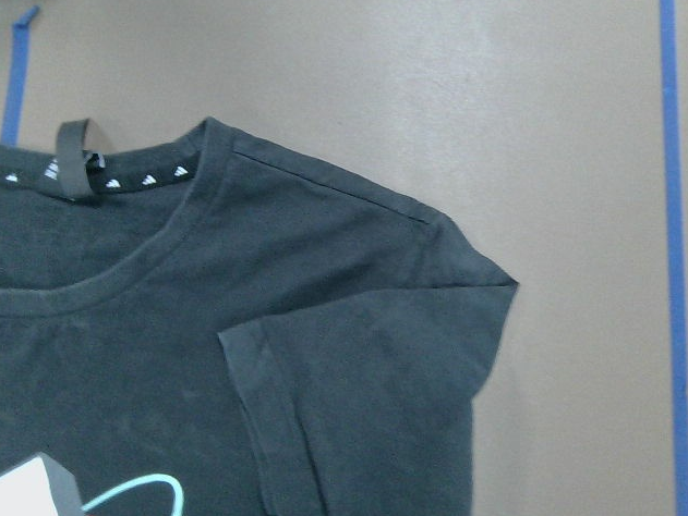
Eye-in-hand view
From this vantage point, how far off is the surface at (72, 373)? (Unit: m)
=> 0.281
How far from the camera would you say the surface at (28, 52) is? (Unit: m)
=> 0.305
Give the depth of the surface at (475, 144) relative to the camera. (Unit: m)
=> 0.306
The surface at (244, 263) is how far from the camera? (Unit: m)
=> 0.292
Along the viewing direction, how far away is the surface at (284, 326)? (Unit: m)
=> 0.288
